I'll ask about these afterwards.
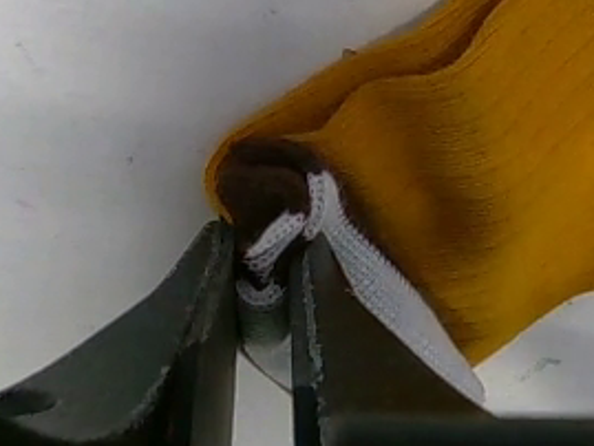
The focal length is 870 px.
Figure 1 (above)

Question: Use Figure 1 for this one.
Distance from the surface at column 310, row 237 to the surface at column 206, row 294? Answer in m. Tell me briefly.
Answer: About 0.033 m, straight-line.

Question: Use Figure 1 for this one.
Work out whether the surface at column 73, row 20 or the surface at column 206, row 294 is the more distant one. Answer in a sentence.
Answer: The surface at column 73, row 20 is deeper.

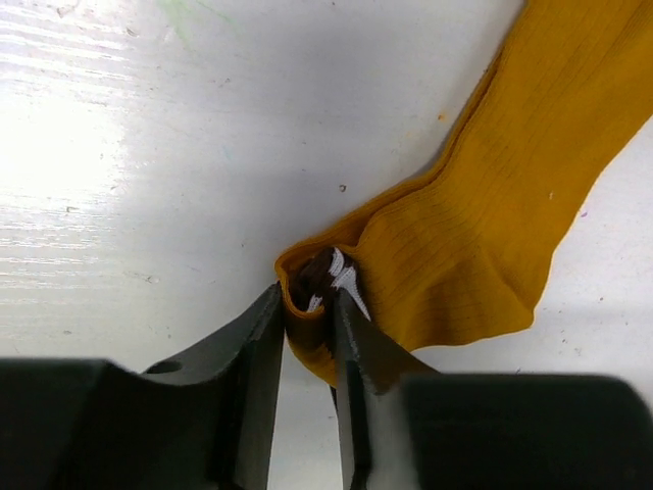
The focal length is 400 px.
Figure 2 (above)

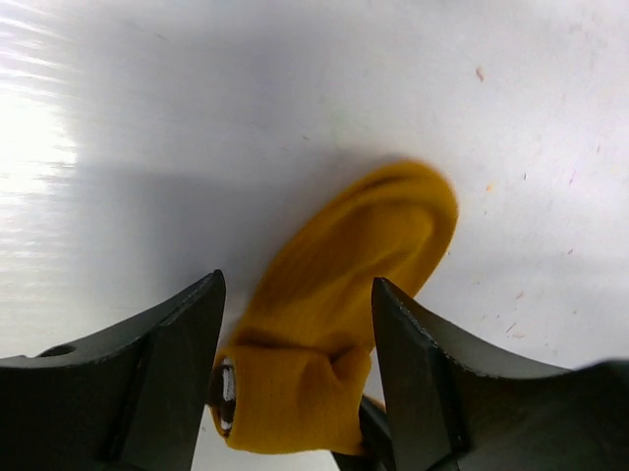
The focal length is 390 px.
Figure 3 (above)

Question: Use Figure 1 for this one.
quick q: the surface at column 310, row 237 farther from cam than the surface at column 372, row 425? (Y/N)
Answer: Y

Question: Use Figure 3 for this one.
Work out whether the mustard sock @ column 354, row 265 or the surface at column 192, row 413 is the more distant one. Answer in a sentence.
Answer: The mustard sock @ column 354, row 265 lies farther out.

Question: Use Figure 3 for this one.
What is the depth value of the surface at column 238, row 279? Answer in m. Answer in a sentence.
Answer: Its depth is about 0.159 m.

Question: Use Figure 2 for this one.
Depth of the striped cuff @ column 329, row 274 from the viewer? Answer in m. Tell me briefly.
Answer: Roughly 0.147 m.

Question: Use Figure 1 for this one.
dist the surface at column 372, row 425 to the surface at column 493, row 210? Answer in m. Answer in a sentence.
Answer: The distance is about 0.136 m.

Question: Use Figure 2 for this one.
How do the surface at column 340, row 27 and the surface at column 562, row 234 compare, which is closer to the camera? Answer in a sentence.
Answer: That's the surface at column 340, row 27.

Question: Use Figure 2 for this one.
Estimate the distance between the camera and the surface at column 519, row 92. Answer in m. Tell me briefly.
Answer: Looks like 0.142 m.

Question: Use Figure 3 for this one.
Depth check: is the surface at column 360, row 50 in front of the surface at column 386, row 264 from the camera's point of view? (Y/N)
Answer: Y

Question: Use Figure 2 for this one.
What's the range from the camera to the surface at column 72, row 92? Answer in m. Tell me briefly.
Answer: Somewhere near 0.107 m.

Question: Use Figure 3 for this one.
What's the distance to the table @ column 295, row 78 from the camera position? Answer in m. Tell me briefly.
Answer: 0.129 m or so.

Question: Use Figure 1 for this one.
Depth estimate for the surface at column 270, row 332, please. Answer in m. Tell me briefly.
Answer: Maybe 0.153 m.

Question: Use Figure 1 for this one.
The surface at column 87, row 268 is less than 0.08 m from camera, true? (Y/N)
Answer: N

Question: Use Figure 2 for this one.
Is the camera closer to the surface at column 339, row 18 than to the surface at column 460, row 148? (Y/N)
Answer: Y

